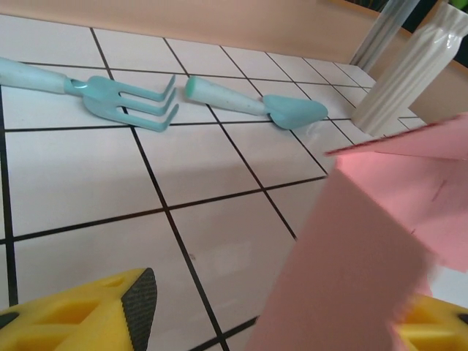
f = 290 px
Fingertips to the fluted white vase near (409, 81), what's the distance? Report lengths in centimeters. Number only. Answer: 41.7
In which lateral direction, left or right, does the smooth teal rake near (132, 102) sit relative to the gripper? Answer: left
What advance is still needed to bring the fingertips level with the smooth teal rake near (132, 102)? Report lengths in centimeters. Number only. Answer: 22.8
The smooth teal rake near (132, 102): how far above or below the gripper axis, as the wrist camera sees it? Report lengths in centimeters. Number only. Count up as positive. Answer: 0.9
